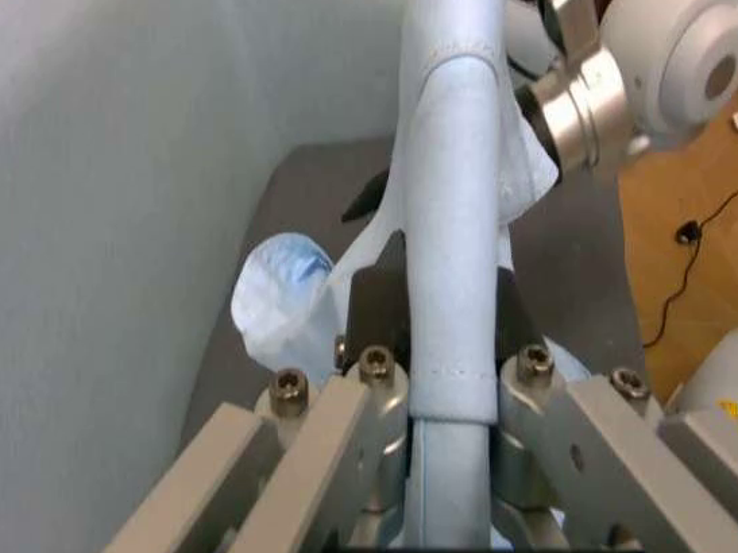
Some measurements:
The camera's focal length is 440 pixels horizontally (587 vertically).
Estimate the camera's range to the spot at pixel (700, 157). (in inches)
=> 47.8 in, roughly.
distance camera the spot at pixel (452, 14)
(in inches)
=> The spot at pixel (452, 14) sits about 4.3 in away.
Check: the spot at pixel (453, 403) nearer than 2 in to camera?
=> No
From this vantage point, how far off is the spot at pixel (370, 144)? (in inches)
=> The camera is 32.0 in from the spot at pixel (370, 144).
